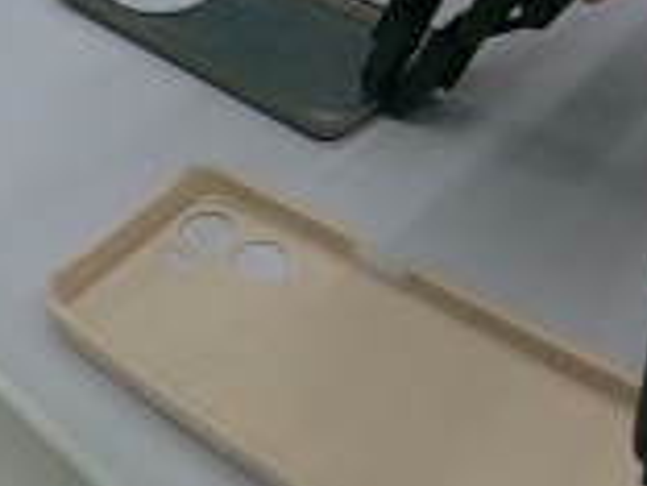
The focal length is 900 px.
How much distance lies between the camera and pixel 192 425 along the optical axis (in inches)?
9.22

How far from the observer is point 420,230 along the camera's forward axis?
30.1 centimetres

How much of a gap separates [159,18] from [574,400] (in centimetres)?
22.7

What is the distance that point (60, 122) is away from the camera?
33.1 cm

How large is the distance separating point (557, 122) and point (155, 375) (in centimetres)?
18.7

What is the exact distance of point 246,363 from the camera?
0.830 ft

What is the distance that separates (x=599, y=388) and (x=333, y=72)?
0.156 metres

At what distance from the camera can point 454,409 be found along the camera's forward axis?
25.0 centimetres

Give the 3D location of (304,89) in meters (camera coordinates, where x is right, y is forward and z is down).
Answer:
(-0.008, 0.344, -0.058)

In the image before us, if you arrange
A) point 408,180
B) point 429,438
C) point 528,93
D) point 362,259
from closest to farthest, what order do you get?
1. point 429,438
2. point 362,259
3. point 408,180
4. point 528,93

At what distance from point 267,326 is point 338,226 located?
44 mm

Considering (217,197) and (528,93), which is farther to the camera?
(528,93)

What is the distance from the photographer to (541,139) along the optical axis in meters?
0.342

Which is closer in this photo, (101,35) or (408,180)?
(408,180)

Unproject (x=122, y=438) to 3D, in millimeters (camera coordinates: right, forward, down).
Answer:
(-53, 233, 51)

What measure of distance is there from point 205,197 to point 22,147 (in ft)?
0.246

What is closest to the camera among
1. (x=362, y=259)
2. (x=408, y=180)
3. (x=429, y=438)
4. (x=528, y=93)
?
(x=429, y=438)

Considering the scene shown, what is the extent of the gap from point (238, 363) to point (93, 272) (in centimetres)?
5.5

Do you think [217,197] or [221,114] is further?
[221,114]

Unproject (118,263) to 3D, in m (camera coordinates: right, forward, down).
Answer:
(-0.064, 0.277, 0.007)

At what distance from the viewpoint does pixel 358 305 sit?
0.274 metres

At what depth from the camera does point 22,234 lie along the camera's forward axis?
0.932ft

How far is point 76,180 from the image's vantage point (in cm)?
30.6
